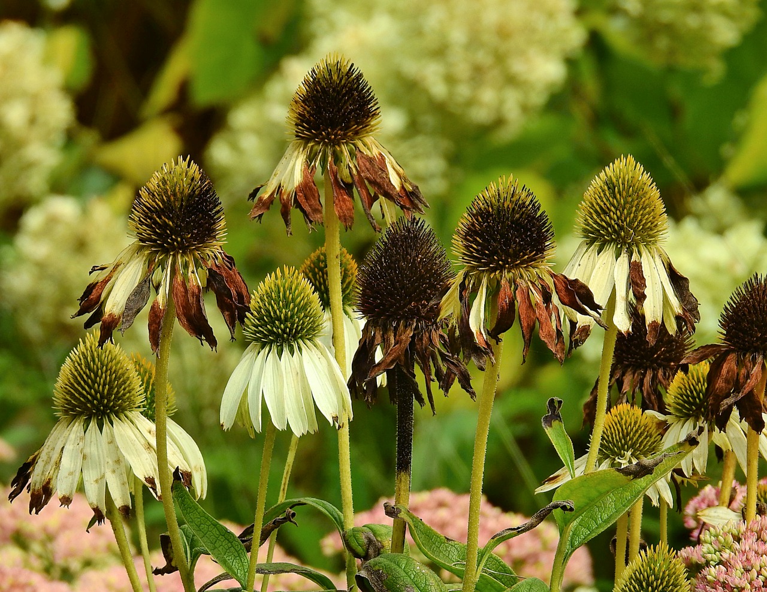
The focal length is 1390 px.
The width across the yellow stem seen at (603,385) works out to 0.4 centimetres.
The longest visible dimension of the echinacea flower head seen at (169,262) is 6.4 centimetres.
